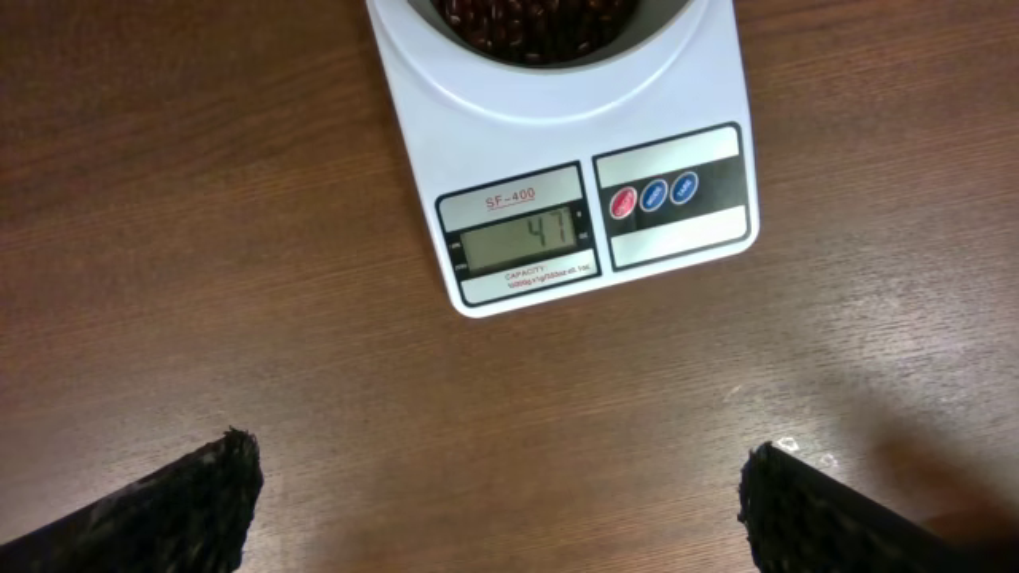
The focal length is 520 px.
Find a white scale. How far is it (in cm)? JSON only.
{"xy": [581, 161], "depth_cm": 23.3}
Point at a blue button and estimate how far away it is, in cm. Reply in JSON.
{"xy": [688, 182], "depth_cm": 23.8}
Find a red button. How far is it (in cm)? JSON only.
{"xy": [624, 199], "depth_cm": 23.9}
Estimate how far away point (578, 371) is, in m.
0.275
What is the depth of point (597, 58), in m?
0.182
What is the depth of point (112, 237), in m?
0.258
